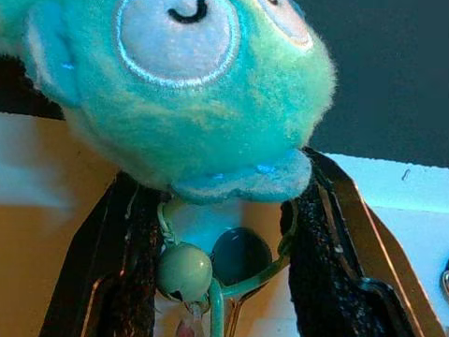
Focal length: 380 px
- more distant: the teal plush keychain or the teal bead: teal bead
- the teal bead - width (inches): 0.5
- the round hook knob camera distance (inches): 4.1
